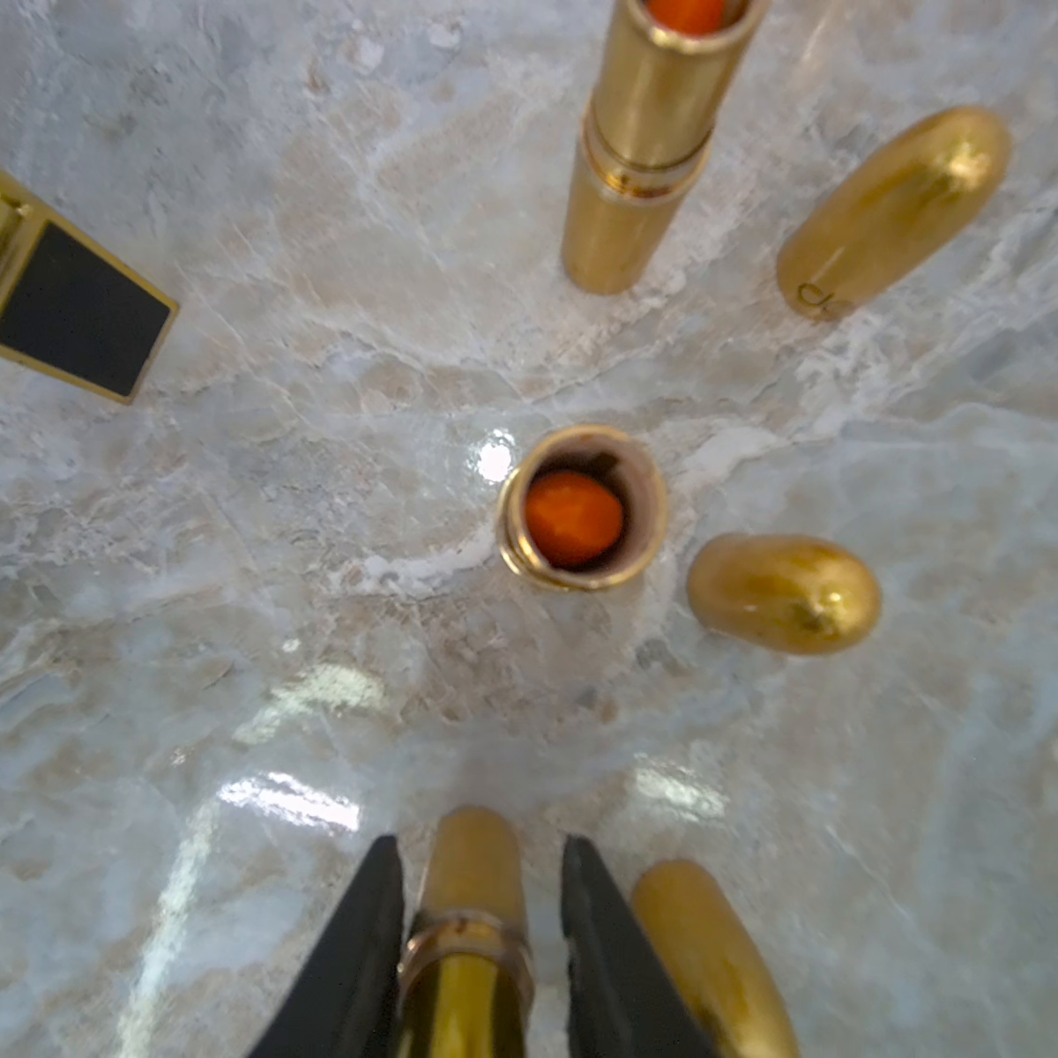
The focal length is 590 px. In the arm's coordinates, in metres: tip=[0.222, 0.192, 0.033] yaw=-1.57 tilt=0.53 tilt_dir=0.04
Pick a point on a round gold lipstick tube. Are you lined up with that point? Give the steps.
Round gold lipstick tube: pixel (467, 934)
Where the gripper would land: (494, 867)
Offset right in the image ≈ -0.002 m
Offset up in the image ≈ 0.002 m
Image right, in the arm's axes = (cos(yaw), sin(yaw)) = (cos(-1.57), sin(-1.57)) = (0.001, -1.000)
Image up, in the arm's axes = (-sin(yaw), cos(yaw)) = (1.000, 0.001)
Move = offset right * image right + offset up * image up = -0.002 * (0.001, -1.000) + 0.002 * (1.000, 0.001) = (0.002, 0.002) m
Target = tip + move = (0.222, 0.192) + (0.002, 0.002) = (0.224, 0.194) m
Length of the move = sqrt(0.002^2 + 0.002^2) = 0.003 m
Lined up (within 0.02 m)? 0.003 < 0.02, so yes
